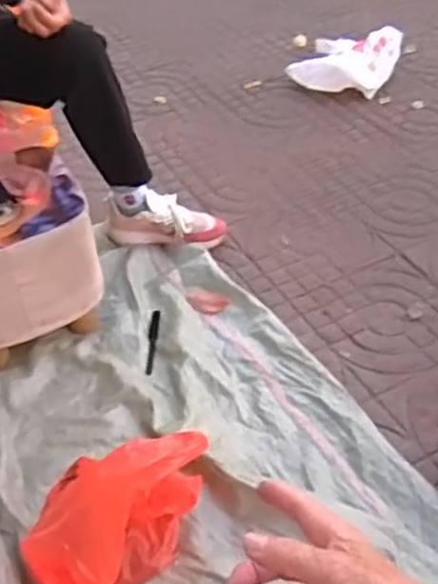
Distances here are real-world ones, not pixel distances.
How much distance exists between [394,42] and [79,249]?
104.4 cm

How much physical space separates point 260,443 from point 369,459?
0.492 feet

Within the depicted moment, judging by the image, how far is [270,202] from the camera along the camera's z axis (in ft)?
4.63

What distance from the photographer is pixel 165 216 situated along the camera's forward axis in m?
1.29

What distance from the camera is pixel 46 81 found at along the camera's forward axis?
111.1cm

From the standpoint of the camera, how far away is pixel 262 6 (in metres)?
2.07

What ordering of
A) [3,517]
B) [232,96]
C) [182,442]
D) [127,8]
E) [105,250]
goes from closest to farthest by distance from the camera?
[182,442] → [3,517] → [105,250] → [232,96] → [127,8]

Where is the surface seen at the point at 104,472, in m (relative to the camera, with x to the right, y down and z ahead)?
(-0.130, 0.203, 0.827)

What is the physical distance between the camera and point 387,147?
1518 mm

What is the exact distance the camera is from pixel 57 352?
1151 millimetres

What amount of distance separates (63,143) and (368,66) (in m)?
0.72

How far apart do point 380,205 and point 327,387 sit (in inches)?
18.32

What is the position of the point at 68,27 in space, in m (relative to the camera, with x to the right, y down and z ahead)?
(-0.229, -0.403, 1.069)

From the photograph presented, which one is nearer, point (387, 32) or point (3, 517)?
point (3, 517)

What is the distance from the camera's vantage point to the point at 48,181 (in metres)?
1.10

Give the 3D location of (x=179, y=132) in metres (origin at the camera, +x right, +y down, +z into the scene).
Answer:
(-0.090, -0.363, 1.611)

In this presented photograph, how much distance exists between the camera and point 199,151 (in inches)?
61.07

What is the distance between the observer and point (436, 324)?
1.17 metres

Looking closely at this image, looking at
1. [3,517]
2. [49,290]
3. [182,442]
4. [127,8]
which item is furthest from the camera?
[127,8]

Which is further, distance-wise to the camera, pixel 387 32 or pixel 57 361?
pixel 387 32

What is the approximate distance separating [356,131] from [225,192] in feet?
1.14

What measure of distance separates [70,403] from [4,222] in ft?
0.95

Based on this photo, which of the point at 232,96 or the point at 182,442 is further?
the point at 232,96
